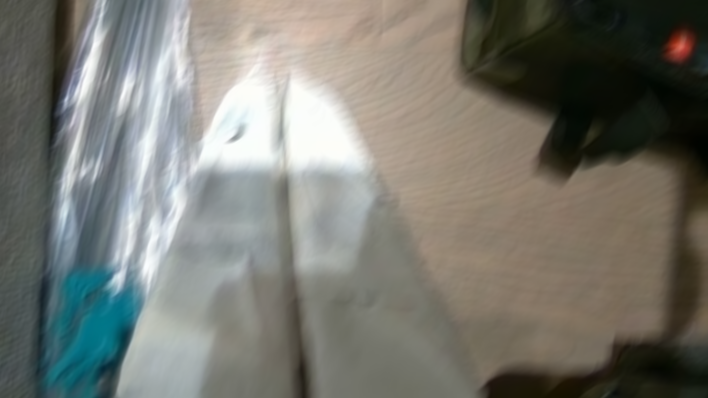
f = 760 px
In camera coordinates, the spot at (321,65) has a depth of 64 cm.
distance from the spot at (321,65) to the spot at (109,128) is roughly 19 cm
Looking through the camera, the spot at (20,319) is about 43 cm away.
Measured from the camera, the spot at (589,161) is 63 cm away.
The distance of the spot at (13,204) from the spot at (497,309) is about 41 cm.
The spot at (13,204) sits 40 cm from the camera.
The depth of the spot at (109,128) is 55 cm.
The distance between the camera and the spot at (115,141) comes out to 55 cm.
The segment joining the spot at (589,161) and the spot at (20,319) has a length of 44 cm.
